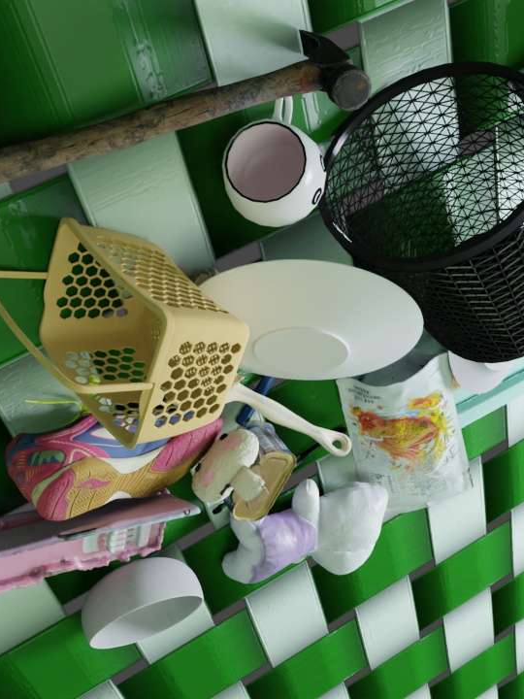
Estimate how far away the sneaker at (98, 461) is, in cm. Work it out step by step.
Edges: (14, 483), (222, 423)
Physical size across the view: about 21.3 cm
Size in the image = sqrt((222 - 14)^2 + (483 - 423)^2) = 216 px
Focal length: about 890 px
Distance from the camera = focal length * physical size / size in the image = 890 * 21.3 / 216 = 87.8 cm
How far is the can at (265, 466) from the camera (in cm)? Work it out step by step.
Edges: (269, 423), (255, 520)
Physical size across the view: about 11.0 cm
Size in the image = sqrt((269 - 255)^2 + (520 - 423)^2) = 98 px
Distance from the camera = focal length * physical size / size in the image = 890 * 11.0 / 98 = 99.9 cm
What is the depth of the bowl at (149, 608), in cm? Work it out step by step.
Edges: (81, 624), (198, 578)
Physical size across the view: about 14.0 cm
Size in the image = sqrt((198 - 81)^2 + (624 - 578)^2) = 126 px
Distance from the camera = focal length * physical size / size in the image = 890 * 14.0 / 126 = 98.9 cm
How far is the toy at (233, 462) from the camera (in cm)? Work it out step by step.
Edges: (244, 428), (244, 501)
Physical size across the view: about 7.5 cm
Size in the image = 501 - 428 = 73 px
Distance from the camera = focal length * physical size / size in the image = 890 * 7.5 / 73 = 91.4 cm
